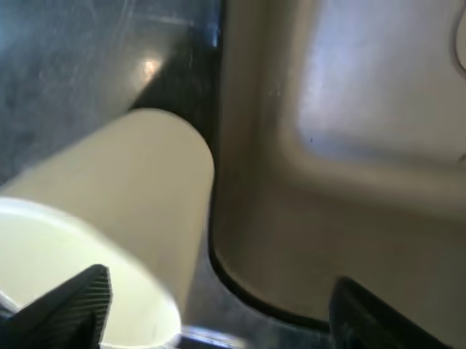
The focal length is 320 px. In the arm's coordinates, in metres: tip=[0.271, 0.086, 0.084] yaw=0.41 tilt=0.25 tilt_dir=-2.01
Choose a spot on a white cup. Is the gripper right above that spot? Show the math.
White cup: at (104, 223)
Going straight down, the gripper lands at: (252, 155)
Error right in the picture ~ -0.031 m
Error up in the picture ~ 0.027 m (as if seen from straight overhead; perspective puts the point's pixel below the landing spot)
Picture right, in the arm's axes = (cos(yaw), sin(yaw)) = (cos(0.41), sin(0.41)) = (0.917, 0.399)
Picture up, in the arm's axes = (-sin(yaw), cos(yaw)) = (-0.399, 0.917)
Move = error right * picture right + error up * picture up = -0.031 * (0.917, 0.399) + 0.027 * (-0.399, 0.917) = (-0.039, 0.012) m
Target = tip + move = (0.271, 0.086) + (-0.039, 0.012) = (0.232, 0.098) m
Length of the move = sqrt((-0.039)**2 + 0.012**2) = 0.041 m
Lined up (within 0.02 m)? 0.041 >= 0.02, so no
